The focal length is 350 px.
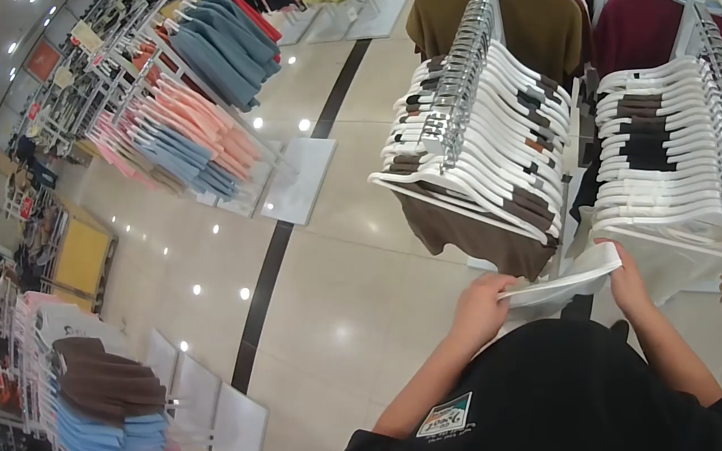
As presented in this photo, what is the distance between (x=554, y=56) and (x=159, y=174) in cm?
198.4

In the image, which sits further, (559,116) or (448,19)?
(448,19)

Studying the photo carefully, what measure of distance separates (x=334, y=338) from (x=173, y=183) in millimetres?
1302

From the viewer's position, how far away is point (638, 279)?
40.9cm

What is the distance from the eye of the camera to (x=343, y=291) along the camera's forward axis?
2.021 meters

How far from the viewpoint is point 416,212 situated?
846 millimetres

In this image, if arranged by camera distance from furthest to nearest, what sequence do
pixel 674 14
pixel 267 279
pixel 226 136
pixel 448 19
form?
pixel 267 279 → pixel 226 136 → pixel 448 19 → pixel 674 14

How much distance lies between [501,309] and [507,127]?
32.0 cm

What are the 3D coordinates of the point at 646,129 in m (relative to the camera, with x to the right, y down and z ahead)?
(0.516, -0.168, 0.459)

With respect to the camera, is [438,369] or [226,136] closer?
[438,369]

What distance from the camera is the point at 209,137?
1441mm

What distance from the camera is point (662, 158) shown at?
1.382 feet

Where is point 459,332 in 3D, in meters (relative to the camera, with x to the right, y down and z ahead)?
(0.138, 0.160, 0.478)

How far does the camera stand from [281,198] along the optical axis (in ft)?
8.007

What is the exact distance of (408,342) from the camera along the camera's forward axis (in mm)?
1699

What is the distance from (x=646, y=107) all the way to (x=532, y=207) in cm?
31.4

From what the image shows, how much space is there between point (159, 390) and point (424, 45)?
5.947 feet

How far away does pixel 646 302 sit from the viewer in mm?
383

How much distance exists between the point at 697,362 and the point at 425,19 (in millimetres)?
886

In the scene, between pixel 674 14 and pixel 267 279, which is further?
pixel 267 279

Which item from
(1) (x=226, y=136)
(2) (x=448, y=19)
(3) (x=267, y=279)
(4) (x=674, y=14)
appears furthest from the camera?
(3) (x=267, y=279)

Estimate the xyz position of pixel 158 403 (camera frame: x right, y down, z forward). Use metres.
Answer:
(-1.033, 0.882, 1.329)

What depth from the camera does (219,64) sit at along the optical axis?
1.465 meters
